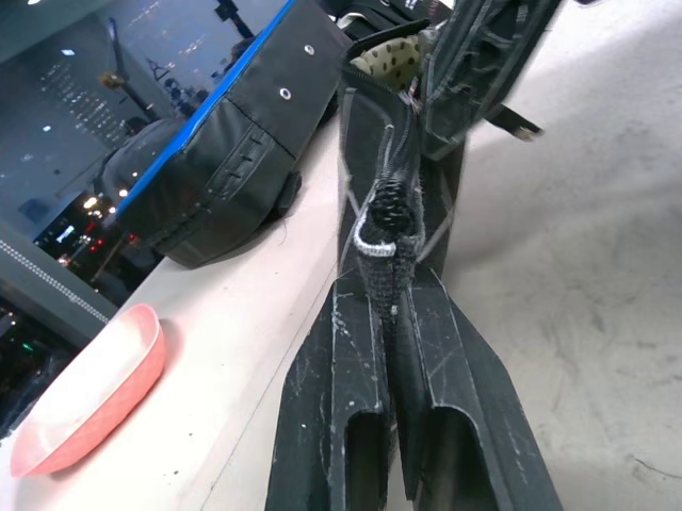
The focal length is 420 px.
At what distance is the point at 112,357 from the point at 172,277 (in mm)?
151

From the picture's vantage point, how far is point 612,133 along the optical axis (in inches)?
8.54

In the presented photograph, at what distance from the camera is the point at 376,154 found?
0.099 metres

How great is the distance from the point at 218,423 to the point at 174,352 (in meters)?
0.137

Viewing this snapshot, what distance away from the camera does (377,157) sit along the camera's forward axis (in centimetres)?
9.9

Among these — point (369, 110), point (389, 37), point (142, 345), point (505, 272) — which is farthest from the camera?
point (142, 345)

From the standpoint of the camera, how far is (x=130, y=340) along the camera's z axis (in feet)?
1.288

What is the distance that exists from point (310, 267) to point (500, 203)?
5.85 inches

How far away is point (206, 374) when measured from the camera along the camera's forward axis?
307 mm

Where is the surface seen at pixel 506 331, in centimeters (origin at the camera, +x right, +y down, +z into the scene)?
(6.6, 2.9, 16.9)

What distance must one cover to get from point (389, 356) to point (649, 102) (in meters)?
0.231

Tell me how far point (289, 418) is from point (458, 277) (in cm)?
16.1

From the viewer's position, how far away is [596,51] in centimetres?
28.6

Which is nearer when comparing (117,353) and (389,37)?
(389,37)

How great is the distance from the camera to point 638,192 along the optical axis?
180mm

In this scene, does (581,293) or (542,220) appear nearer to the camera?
(581,293)

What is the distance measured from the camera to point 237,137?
38.6 centimetres

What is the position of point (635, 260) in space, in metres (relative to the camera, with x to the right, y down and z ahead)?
(0.111, 0.000, 0.159)

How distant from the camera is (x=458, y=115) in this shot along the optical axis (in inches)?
4.06

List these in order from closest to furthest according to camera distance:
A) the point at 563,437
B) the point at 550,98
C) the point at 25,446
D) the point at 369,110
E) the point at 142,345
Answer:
the point at 369,110 < the point at 563,437 < the point at 550,98 < the point at 25,446 < the point at 142,345

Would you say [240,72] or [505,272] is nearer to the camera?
[505,272]

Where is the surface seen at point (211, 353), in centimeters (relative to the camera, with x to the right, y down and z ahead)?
(-10.0, 7.3, 32.3)
